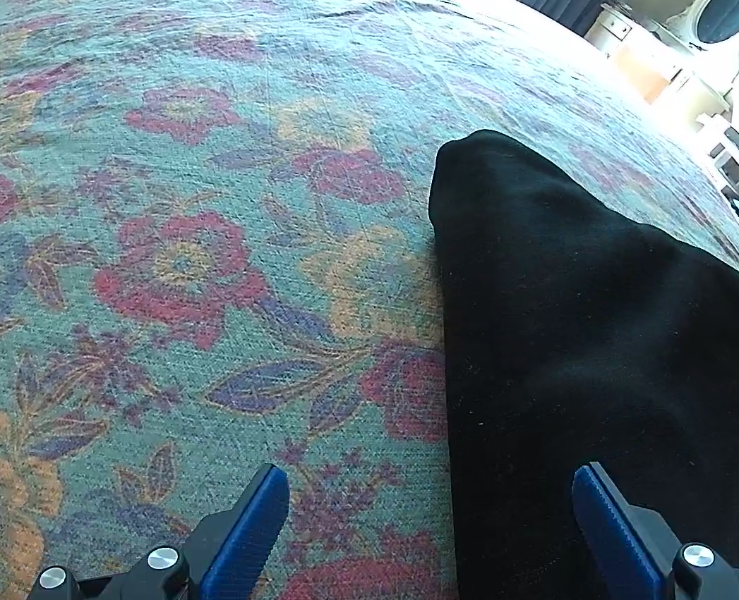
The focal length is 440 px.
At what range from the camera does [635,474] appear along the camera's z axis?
11.6 centimetres

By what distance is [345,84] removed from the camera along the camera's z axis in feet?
1.091

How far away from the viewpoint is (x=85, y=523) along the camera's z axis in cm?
10.6

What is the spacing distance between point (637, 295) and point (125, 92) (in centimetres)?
33.1

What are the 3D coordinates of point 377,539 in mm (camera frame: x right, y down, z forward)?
(1, 85, 139)

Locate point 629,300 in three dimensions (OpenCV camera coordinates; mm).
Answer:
(109, -2, 160)

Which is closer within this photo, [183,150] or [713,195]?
[183,150]

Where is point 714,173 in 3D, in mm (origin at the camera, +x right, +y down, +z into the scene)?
(1570, -669, 1498)

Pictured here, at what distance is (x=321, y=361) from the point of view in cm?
17.5

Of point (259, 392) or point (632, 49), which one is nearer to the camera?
point (259, 392)

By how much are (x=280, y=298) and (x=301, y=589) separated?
11.7 cm

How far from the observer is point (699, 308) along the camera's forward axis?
0.552ft

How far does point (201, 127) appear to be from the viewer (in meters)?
0.239

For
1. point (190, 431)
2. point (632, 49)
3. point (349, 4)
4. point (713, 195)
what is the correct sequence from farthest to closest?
point (632, 49) → point (713, 195) → point (349, 4) → point (190, 431)

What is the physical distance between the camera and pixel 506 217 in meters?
0.181

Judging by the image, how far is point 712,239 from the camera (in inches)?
19.95

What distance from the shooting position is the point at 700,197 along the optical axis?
61.7 centimetres

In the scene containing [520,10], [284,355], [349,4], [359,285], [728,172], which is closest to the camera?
[284,355]

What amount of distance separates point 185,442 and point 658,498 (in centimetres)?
16.7

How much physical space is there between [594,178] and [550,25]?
1.149 meters

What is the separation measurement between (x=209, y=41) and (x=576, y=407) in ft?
1.294

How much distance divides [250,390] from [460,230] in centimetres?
11.7

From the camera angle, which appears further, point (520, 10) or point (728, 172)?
point (728, 172)
